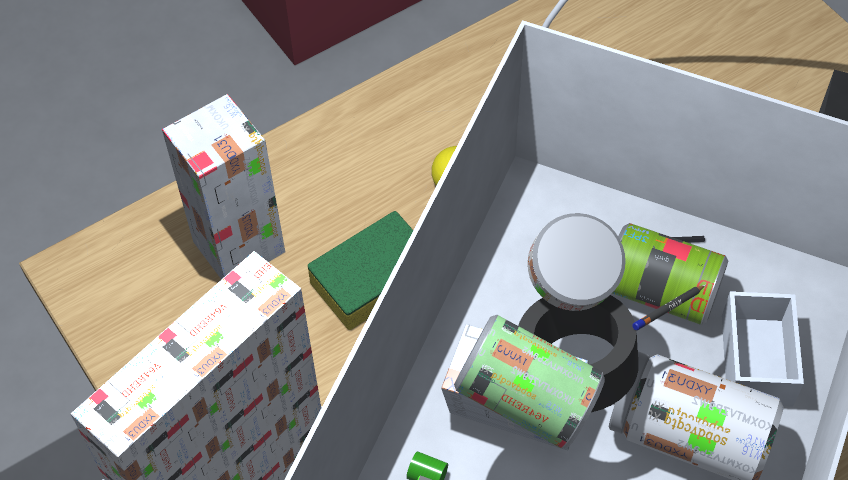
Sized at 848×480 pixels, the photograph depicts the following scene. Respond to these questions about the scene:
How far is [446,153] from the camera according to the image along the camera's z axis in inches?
58.75

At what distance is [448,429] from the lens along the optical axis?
53.95 inches

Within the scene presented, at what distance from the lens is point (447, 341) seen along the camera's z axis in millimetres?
1423

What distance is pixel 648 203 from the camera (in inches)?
59.53

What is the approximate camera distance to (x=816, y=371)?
1.400m

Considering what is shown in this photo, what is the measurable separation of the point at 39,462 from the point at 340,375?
1.173 metres

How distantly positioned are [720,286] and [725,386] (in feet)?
0.587

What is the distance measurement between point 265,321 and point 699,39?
77.4 centimetres

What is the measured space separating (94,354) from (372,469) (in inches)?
12.36

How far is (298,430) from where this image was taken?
1.266 meters

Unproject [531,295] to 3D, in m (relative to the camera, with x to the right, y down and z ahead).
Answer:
(0.112, 0.058, 1.452)

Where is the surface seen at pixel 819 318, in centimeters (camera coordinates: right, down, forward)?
(40.5, 8.0, 143.2)

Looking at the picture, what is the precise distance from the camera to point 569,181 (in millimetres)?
1529

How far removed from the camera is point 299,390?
3.985ft

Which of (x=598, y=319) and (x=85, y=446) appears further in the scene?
(x=85, y=446)

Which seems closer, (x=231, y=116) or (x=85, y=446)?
(x=231, y=116)

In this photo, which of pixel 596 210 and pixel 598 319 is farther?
pixel 596 210
